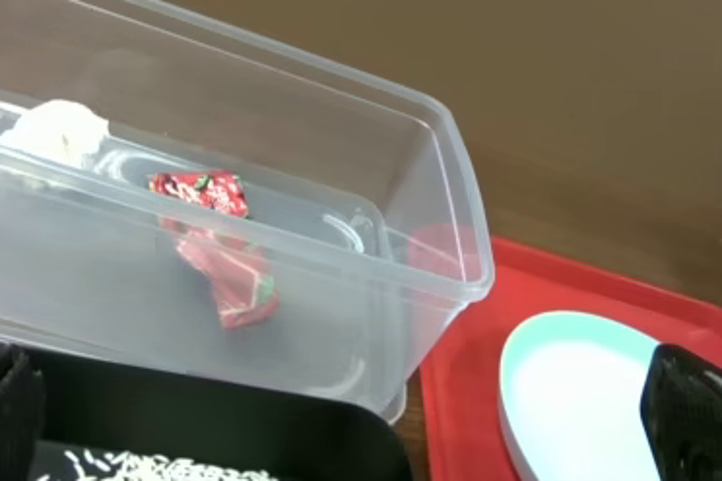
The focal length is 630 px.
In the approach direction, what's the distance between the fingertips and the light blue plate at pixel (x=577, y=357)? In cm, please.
around 22 cm
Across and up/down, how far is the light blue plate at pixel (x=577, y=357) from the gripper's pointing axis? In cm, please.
14 cm right, 21 cm down
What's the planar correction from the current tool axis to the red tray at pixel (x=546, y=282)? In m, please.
0.15 m right, 0.21 m down
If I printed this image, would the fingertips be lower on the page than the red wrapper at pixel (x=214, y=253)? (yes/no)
yes
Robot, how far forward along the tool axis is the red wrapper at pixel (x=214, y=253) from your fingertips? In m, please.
around 0.13 m
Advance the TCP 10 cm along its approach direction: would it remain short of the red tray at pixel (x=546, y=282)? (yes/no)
yes
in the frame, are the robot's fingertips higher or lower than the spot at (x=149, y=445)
higher
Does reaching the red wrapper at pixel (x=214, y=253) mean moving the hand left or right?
left
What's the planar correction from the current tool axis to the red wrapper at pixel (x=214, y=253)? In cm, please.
5 cm left, 6 cm down
